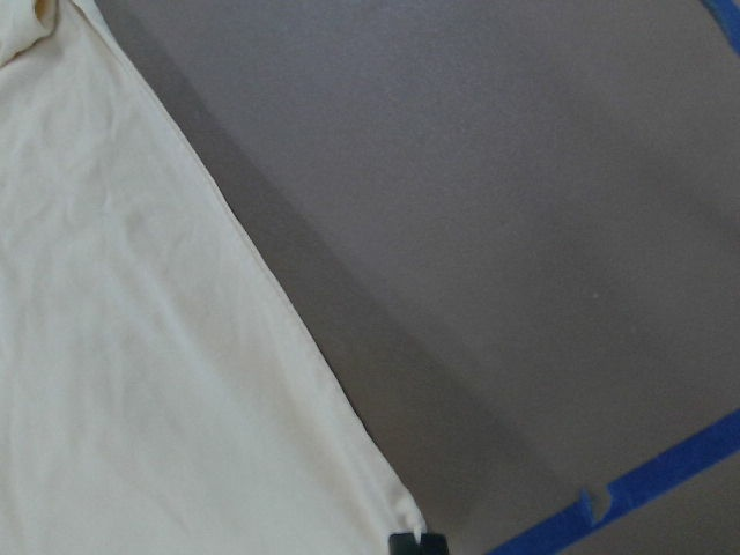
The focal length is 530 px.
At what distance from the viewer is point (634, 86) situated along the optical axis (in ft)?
0.604

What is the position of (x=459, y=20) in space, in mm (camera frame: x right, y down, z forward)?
(33, -97, 202)

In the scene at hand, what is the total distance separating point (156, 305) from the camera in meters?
0.217

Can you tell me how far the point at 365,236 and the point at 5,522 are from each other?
0.192 metres

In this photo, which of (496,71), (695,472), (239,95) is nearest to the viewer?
(695,472)

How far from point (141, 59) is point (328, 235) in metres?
0.121

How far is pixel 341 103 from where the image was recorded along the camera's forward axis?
0.210 metres

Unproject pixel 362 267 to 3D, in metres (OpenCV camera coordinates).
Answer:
(-0.003, -0.003, 0.200)

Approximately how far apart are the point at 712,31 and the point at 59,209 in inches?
10.38

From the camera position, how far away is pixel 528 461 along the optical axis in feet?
0.582

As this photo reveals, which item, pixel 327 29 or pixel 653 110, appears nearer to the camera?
pixel 653 110

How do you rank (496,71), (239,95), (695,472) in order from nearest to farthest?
(695,472), (496,71), (239,95)

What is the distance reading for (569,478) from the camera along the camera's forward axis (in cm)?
17.4

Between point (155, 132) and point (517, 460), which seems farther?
point (155, 132)

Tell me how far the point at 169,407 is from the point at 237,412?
0.098 ft

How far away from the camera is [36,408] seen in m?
0.225

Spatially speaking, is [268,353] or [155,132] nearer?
[268,353]

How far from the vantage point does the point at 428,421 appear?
0.187 meters

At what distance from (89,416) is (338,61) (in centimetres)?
17.6

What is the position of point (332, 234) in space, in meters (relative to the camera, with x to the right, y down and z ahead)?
(-0.015, -0.016, 0.204)

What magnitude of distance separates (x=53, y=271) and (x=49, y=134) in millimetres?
63

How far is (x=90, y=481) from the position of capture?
21.4cm

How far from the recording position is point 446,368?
0.188 metres
